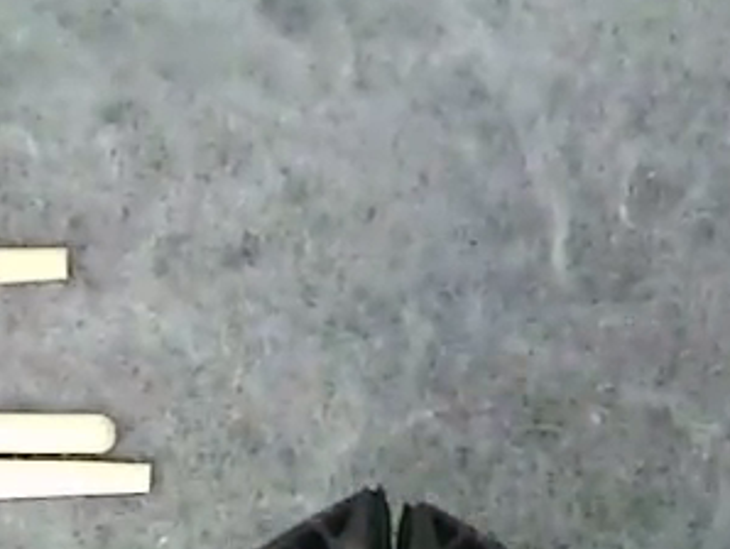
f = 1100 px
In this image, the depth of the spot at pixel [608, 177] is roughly 7 in.
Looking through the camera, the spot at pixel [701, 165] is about 7 in away.
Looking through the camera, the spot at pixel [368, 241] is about 6 in away.
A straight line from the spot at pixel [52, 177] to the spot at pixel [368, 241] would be 2 in long.
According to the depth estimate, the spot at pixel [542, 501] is 6 in from the camera.
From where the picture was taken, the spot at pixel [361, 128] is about 7 in away.
